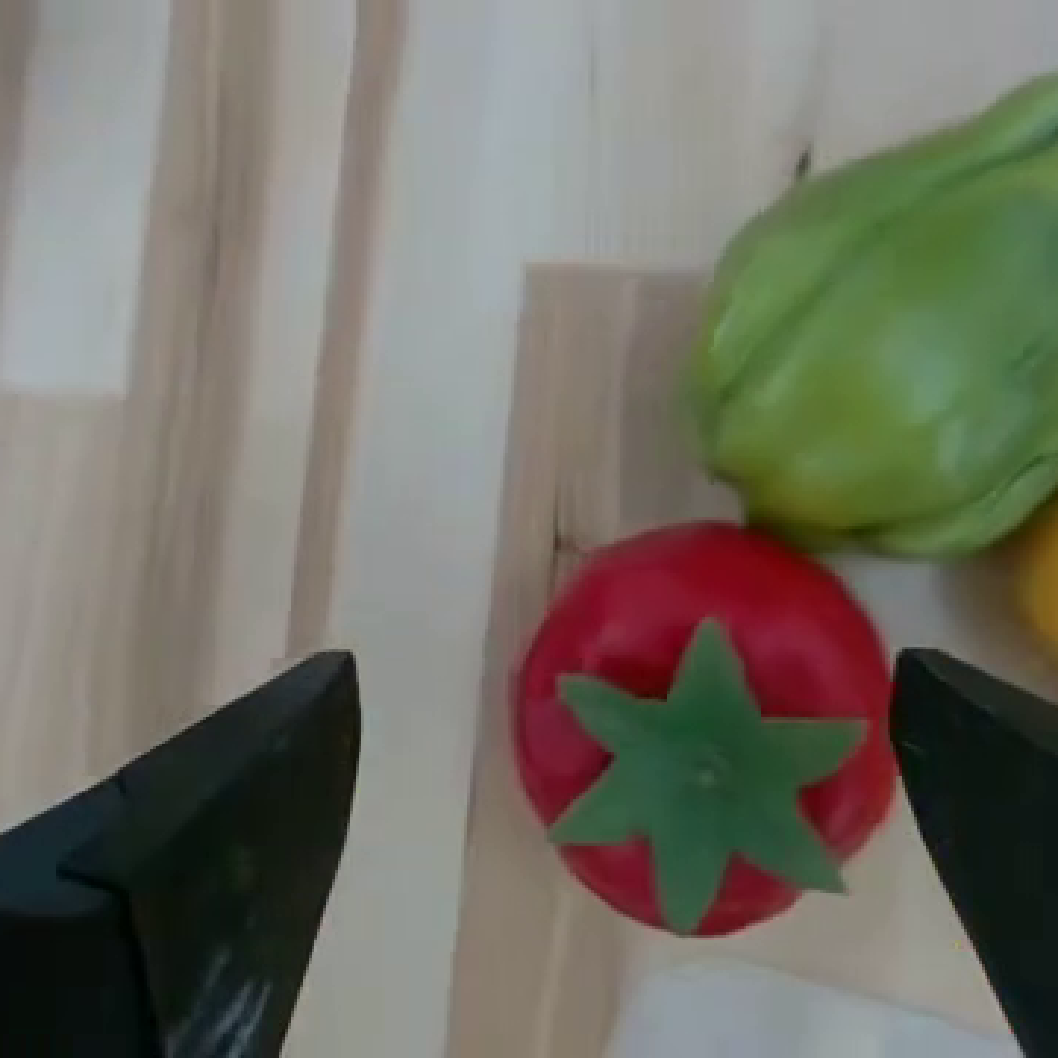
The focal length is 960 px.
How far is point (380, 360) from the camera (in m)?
0.208
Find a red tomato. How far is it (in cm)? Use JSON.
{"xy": [686, 574], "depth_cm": 14.5}
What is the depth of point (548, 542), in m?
0.203
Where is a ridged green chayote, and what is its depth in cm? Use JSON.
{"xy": [941, 295], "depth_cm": 14.2}
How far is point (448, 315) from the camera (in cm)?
20.7
